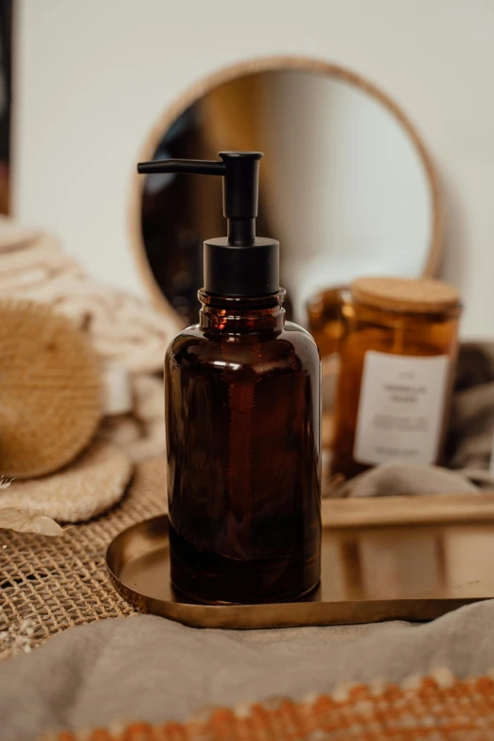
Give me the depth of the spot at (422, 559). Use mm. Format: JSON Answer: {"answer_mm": 595}
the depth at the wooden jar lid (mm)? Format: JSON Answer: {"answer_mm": 693}
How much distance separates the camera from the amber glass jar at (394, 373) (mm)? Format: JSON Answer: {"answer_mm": 693}
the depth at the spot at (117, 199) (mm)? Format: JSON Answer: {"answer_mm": 924}
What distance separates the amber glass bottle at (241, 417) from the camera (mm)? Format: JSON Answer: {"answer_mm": 536}
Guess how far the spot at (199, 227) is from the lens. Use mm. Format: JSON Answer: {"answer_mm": 845}
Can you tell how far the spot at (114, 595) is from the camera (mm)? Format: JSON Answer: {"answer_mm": 566}
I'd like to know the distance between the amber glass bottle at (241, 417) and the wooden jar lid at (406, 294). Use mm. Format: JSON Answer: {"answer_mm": 196}
